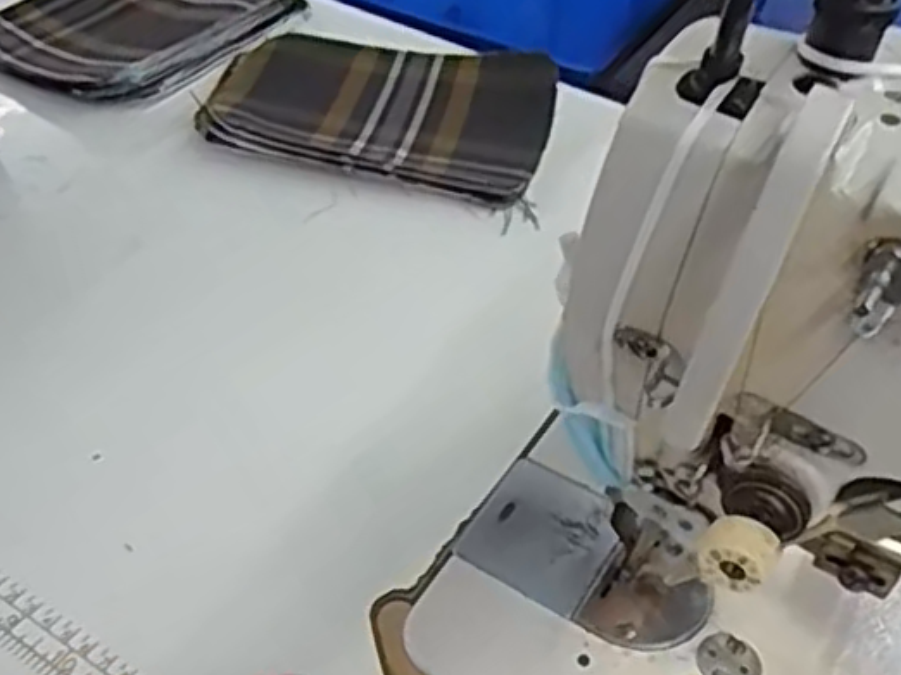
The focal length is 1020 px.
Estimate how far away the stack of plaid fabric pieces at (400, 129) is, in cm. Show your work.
Edges: (208, 93), (551, 134)
Actual size ≈ 21.4 cm
Apparent size = √((551 - 208)² + (134 - 93)²) = 345 px
Distance from the camera = focal length · actual size / apparent size = 1020 · 21.4 / 345 = 63.3 cm
